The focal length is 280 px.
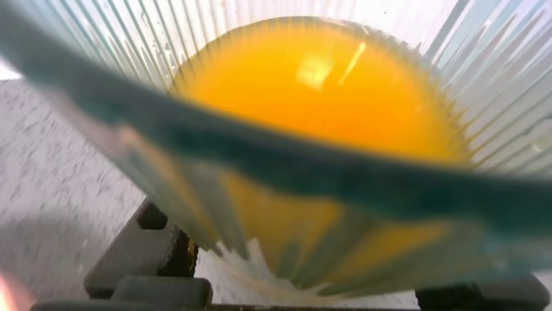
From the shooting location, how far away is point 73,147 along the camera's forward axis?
0.775ft

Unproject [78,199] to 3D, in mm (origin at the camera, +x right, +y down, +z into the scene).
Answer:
(-150, 31, 213)

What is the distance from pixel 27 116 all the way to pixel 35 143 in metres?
0.04

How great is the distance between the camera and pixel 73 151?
0.768 feet

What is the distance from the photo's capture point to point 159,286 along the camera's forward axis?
0.06m

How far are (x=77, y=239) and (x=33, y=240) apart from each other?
29 millimetres

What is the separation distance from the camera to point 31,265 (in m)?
0.19

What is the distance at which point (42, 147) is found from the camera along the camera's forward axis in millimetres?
233

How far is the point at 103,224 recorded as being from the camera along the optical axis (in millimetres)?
204

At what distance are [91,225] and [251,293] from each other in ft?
0.41

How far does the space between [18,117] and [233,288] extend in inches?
9.56

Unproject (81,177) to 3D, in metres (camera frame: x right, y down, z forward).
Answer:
(-0.154, 0.015, 0.223)

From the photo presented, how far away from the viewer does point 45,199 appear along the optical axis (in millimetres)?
210

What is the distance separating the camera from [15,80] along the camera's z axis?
26.9 cm

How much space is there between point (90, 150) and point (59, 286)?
0.11 meters

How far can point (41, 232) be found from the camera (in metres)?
0.20

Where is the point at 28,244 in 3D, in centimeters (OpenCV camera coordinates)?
(-17.0, 5.9, 19.3)
